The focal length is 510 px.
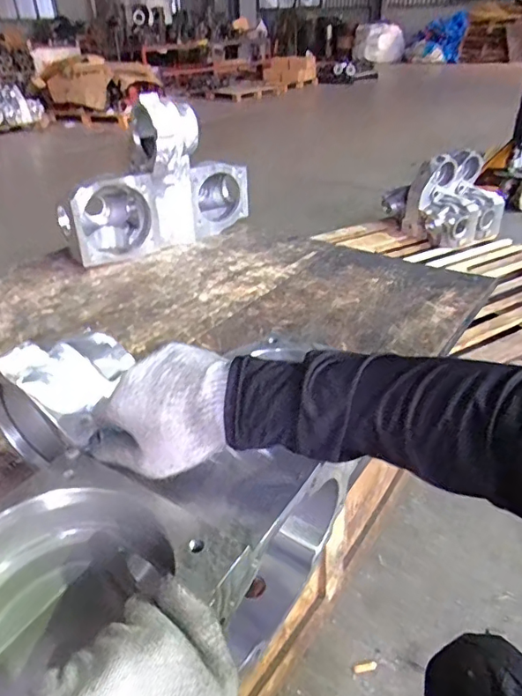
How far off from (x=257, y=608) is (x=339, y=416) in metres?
0.22

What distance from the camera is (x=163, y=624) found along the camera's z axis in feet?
0.88

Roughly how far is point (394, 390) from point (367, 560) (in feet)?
2.75

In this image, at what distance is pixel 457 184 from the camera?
232.2cm

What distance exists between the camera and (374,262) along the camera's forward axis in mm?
1125

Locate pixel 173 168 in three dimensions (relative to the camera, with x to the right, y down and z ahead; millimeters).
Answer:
(-201, -411, 1163)

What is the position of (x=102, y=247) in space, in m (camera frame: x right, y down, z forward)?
(-0.377, -0.240, 1.210)

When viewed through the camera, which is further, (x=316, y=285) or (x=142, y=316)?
(x=316, y=285)

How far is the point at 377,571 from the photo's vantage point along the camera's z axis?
1035mm

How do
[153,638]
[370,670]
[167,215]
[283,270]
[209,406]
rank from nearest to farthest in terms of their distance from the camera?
[153,638] → [209,406] → [370,670] → [283,270] → [167,215]

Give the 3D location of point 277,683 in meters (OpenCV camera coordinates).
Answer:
(0.027, 0.554, 0.839)

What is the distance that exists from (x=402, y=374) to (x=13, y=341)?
0.76m

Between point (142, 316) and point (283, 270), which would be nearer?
point (142, 316)

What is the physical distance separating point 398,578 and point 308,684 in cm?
28.6

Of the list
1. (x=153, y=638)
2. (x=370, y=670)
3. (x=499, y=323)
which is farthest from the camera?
(x=499, y=323)

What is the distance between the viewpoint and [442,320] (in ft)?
2.93

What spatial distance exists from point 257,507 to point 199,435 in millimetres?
73

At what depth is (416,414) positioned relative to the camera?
1.048 ft

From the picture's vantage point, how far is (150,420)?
0.37 metres

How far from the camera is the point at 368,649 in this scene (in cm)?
90.9

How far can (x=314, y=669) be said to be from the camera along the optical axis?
869mm

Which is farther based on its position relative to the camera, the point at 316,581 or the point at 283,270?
the point at 283,270

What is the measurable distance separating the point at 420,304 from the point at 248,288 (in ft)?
1.11
